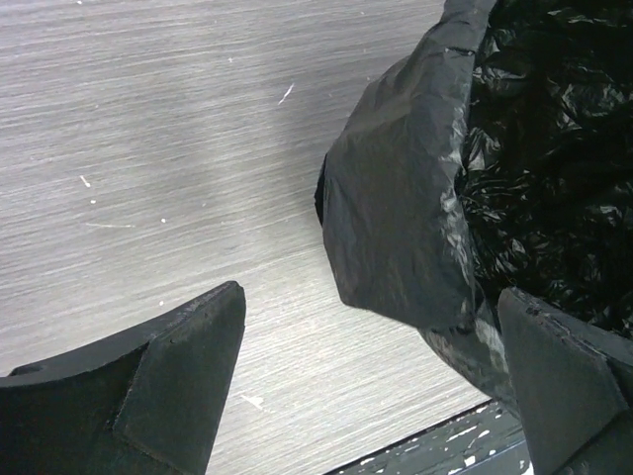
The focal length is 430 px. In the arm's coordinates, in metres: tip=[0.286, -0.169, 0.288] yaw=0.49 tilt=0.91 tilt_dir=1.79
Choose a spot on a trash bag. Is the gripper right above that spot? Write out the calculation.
Trash bag: pixel (562, 160)
Going straight down, the gripper lands at: (281, 256)
Gap right in the image ≈ 0.217 m
Gap up in the image ≈ 0.084 m
Image right, in the arm's axes = (cos(yaw), sin(yaw)) = (cos(0.49), sin(0.49)) = (0.882, 0.471)
Image up, in the arm's axes = (-sin(yaw), cos(yaw)) = (-0.471, 0.882)
Move = gap right * image right + gap up * image up = 0.217 * (0.882, 0.471) + 0.084 * (-0.471, 0.882) = (0.152, 0.176) m
Goal = tip + move = (0.286, -0.169) + (0.152, 0.176) = (0.438, 0.007) m
Length of the move = sqrt(0.152^2 + 0.176^2) = 0.233 m
Lined up (within 0.02 m)? 0.233 >= 0.02, so no
